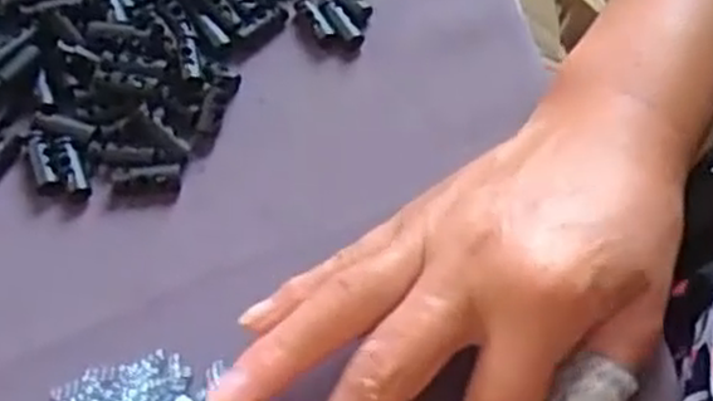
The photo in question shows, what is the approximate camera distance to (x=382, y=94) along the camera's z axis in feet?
1.271

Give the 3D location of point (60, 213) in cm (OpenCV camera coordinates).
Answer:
(-10.7, 0.4, 35.3)

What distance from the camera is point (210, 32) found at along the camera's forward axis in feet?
1.272

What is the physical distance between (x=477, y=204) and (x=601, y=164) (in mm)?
44

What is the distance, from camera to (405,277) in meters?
0.282

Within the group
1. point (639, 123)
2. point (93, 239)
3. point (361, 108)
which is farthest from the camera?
point (361, 108)

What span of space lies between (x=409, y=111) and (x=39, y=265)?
15.1 cm

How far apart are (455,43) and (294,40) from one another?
68 millimetres

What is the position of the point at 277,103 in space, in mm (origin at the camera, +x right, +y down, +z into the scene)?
(-31, -39, 380)

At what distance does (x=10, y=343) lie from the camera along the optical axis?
1.075ft

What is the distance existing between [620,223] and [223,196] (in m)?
0.152

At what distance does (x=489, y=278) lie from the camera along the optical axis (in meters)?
0.274

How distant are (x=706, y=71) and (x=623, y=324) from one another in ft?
0.332

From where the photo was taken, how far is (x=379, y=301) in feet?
0.913

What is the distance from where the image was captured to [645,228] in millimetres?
289

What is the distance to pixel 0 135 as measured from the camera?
0.361 metres

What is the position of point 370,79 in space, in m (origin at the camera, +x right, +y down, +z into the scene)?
(0.006, -0.050, 0.390)

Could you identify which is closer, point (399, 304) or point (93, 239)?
point (399, 304)

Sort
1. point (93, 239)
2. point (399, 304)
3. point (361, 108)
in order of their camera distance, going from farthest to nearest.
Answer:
1. point (361, 108)
2. point (93, 239)
3. point (399, 304)

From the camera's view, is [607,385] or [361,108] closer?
[607,385]

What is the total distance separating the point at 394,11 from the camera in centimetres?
40.5

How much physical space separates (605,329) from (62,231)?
19.5 cm

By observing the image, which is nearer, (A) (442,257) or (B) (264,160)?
(A) (442,257)
